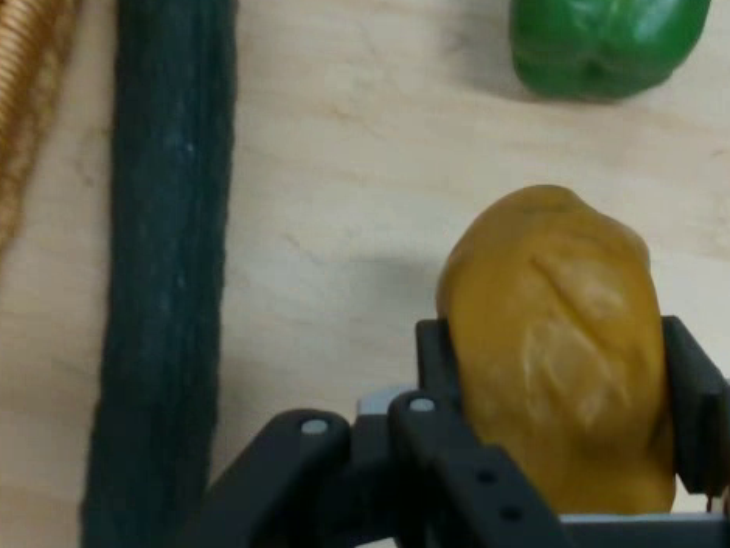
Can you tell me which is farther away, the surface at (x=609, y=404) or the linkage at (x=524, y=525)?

Comparing how far the surface at (x=609, y=404) and the linkage at (x=524, y=525) are from the camera, the farther is the surface at (x=609, y=404).

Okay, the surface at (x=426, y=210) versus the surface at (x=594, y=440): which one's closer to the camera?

From the camera's viewpoint, the closer of the surface at (x=426, y=210) and the surface at (x=594, y=440) is the surface at (x=594, y=440).

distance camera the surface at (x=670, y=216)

The range from the camera to the surface at (x=670, y=216) is 12 inches.

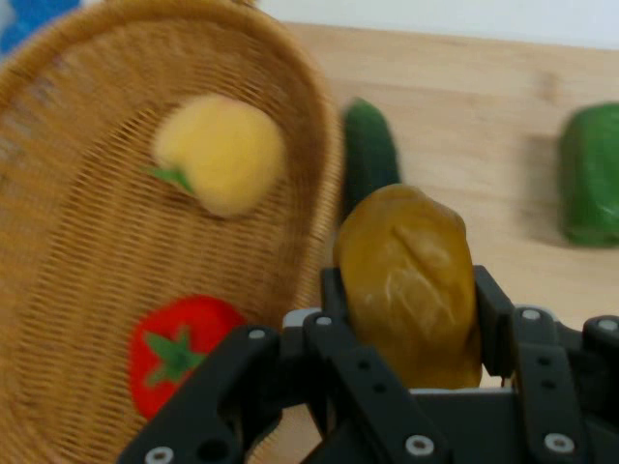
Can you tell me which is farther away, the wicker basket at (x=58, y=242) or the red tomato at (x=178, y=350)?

Comparing how far the wicker basket at (x=58, y=242) and the red tomato at (x=178, y=350) are from the camera, the farther is the wicker basket.

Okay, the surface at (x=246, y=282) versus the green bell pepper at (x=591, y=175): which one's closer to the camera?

From the camera's viewpoint, the closer of the surface at (x=246, y=282) and the green bell pepper at (x=591, y=175) is the green bell pepper at (x=591, y=175).

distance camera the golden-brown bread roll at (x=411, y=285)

The range from the camera to the golden-brown bread roll at (x=411, y=285) is 7 inches.

